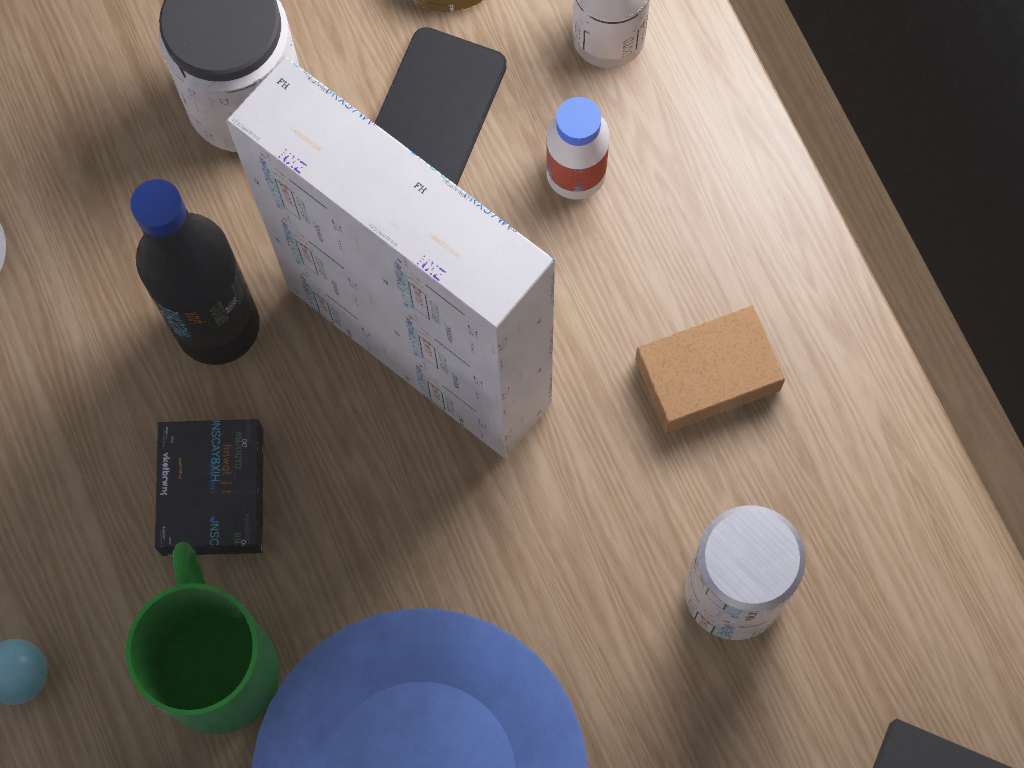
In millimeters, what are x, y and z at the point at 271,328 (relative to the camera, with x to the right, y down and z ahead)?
(-168, -39, 1388)

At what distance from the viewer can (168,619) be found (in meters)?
1.281

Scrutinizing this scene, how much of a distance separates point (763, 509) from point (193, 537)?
14.91 inches

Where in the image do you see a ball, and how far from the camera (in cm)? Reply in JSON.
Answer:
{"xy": [21, 671], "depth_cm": 128.3}

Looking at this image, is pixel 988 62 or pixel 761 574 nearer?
pixel 761 574

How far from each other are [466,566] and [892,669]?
0.956ft

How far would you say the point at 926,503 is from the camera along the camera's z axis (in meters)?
1.347

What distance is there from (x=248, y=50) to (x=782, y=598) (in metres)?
0.496

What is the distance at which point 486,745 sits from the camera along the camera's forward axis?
130.2 cm

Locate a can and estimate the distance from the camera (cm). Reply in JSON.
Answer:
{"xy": [744, 572], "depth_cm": 121.2}

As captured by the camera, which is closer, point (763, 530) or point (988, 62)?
point (763, 530)

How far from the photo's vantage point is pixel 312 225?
1.181 m

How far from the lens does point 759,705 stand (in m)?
1.311

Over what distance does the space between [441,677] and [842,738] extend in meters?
0.267

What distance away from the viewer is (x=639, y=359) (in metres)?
1.358

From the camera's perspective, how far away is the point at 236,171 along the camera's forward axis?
142.2 cm

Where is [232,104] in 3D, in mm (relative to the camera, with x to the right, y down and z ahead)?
(-189, -189, 1340)

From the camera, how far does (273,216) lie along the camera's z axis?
4.053ft
